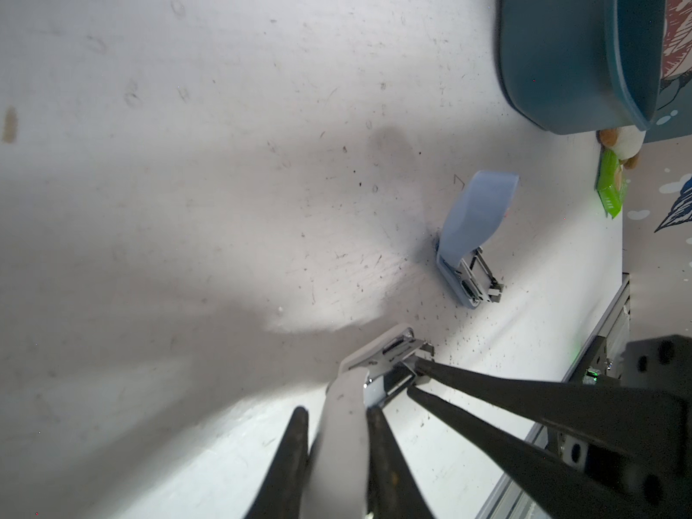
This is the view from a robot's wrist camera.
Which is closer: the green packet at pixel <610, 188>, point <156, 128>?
point <156, 128>
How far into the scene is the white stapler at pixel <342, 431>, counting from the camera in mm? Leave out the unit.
78
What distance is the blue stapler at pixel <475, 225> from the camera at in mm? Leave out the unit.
128
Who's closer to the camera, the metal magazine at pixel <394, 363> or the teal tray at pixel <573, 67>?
metal magazine
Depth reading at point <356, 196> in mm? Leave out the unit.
137
